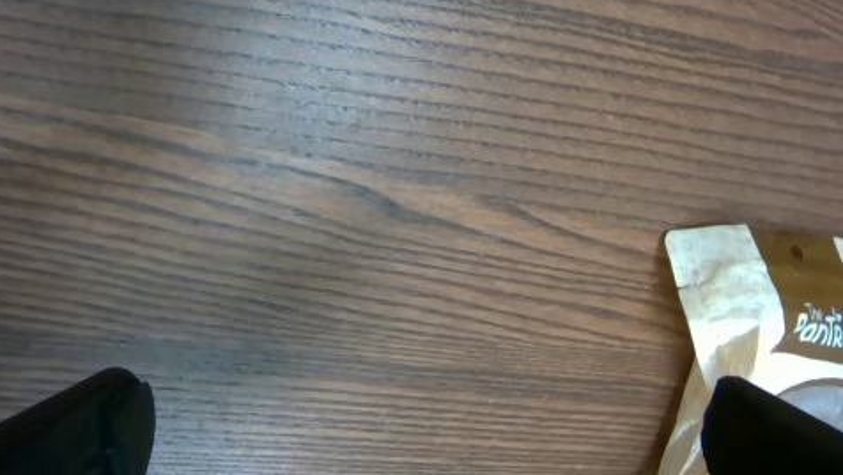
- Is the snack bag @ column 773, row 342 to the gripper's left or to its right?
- right
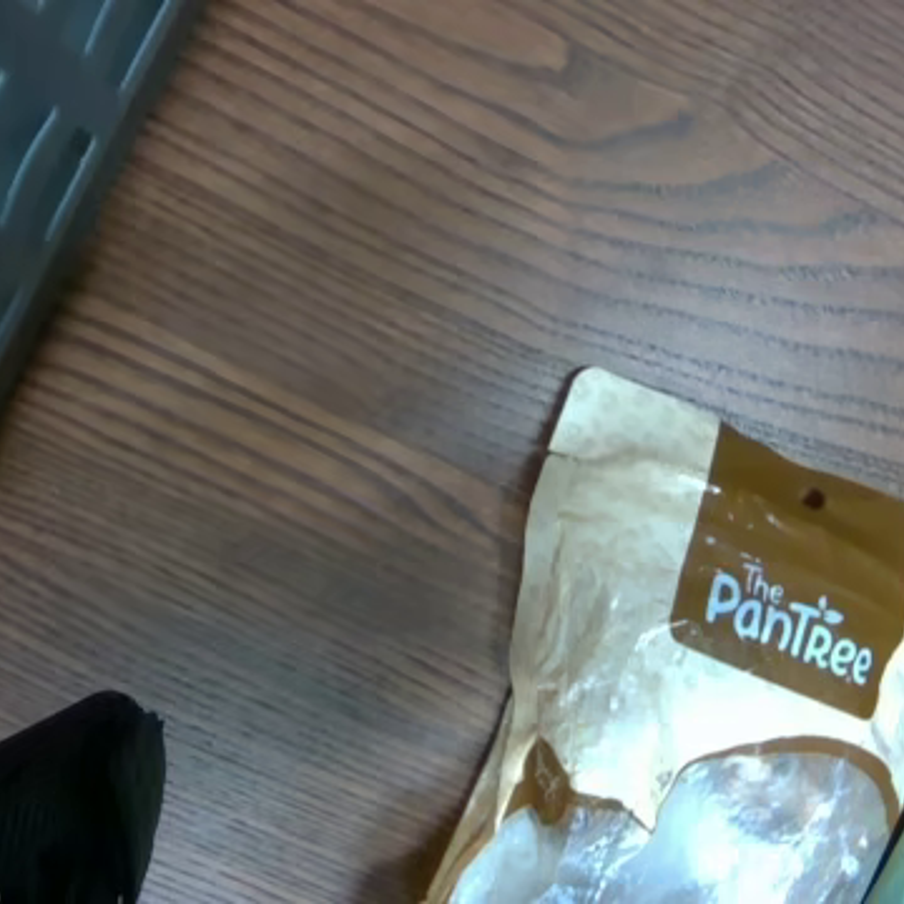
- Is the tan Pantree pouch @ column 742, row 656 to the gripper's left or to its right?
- right
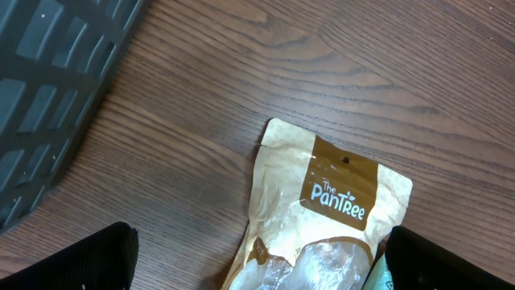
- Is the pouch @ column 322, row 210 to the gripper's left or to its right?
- right
